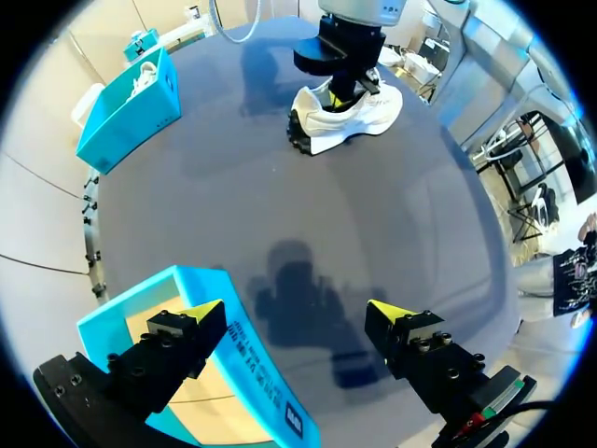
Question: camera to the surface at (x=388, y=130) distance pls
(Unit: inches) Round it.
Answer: Around 15 inches.

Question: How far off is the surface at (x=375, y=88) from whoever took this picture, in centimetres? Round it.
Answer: Around 21 centimetres.

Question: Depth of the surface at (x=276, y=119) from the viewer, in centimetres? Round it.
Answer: Around 37 centimetres.

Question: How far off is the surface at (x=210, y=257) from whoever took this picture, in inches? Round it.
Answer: Around 12 inches.

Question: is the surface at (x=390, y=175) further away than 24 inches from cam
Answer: No.

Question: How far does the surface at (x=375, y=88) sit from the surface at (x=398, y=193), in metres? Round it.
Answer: Around 0.20 metres.

